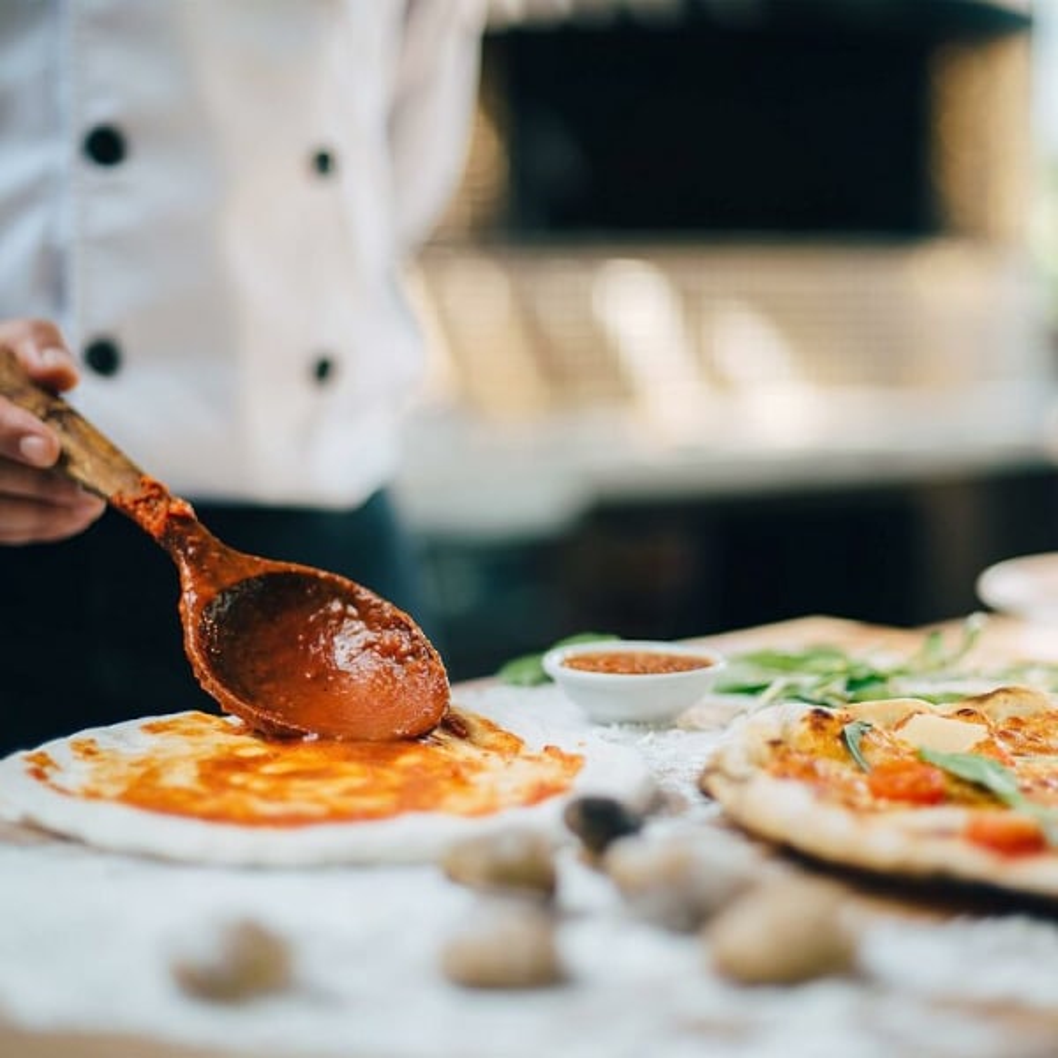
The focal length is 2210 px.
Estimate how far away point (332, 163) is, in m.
1.308
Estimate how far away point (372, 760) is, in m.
0.956
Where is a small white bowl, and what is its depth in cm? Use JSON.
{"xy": [633, 686], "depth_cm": 105.6}
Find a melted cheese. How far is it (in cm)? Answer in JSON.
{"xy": [942, 732], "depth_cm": 96.5}
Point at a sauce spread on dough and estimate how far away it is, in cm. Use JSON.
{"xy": [311, 771], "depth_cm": 94.2}
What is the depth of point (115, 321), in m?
1.253
